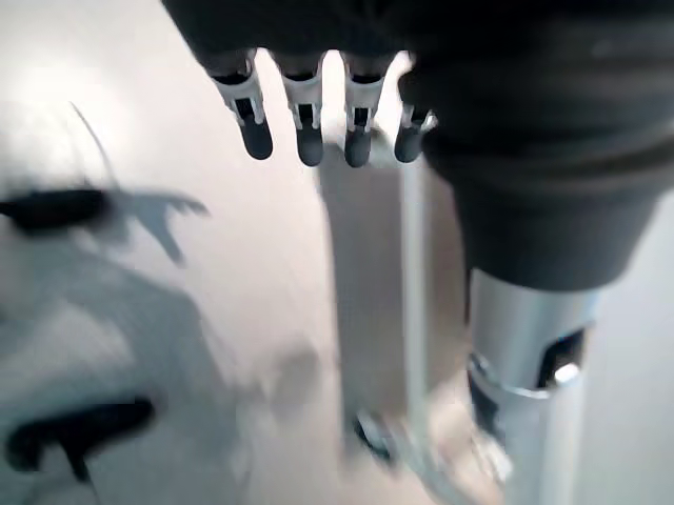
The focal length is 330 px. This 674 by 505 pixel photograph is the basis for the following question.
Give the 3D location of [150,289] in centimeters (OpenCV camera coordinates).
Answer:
(-32.2, 3.3, 55.3)

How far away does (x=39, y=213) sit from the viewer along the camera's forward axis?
45.6 cm

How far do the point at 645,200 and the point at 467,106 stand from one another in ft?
0.156

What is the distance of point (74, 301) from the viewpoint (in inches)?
19.63

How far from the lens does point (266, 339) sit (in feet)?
2.308

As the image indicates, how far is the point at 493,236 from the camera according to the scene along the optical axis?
86mm

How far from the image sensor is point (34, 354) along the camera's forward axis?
1.587 feet

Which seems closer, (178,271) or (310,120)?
(310,120)

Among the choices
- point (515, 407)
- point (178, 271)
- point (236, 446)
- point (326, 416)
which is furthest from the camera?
point (326, 416)

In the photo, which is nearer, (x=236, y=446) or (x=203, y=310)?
(x=203, y=310)

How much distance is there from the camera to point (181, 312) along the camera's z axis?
0.590m

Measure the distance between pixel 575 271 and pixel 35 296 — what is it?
2.078 feet

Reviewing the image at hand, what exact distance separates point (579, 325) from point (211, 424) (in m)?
0.732

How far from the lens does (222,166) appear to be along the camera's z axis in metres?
0.572

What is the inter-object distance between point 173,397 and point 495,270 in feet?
2.214

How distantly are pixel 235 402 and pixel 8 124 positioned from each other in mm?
581

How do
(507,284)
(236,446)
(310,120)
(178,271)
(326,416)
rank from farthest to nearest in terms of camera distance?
(326,416) > (236,446) > (178,271) > (310,120) > (507,284)

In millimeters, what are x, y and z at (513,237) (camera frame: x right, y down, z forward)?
(43, -8, 83)

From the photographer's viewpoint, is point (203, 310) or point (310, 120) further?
point (203, 310)

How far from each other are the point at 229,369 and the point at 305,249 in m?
0.292

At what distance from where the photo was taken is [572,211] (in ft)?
0.228

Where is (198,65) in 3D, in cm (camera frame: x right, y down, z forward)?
(-22.3, -31.7, 51.4)

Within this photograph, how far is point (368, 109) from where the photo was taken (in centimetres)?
14.8
